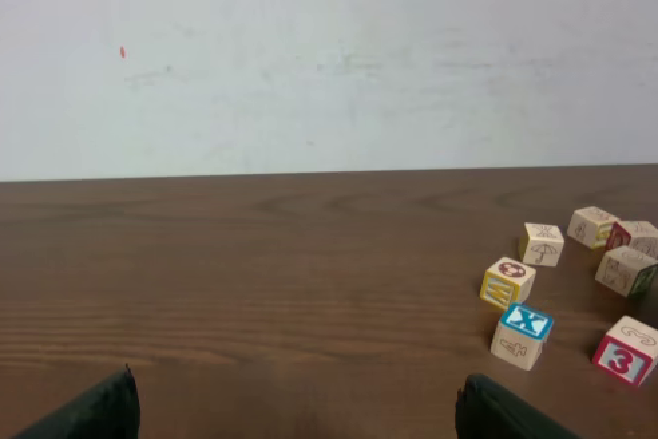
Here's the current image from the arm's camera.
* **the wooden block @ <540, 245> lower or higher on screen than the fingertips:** higher
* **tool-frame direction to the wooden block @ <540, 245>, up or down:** down
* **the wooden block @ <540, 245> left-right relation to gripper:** right
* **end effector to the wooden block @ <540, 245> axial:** 28.5 cm
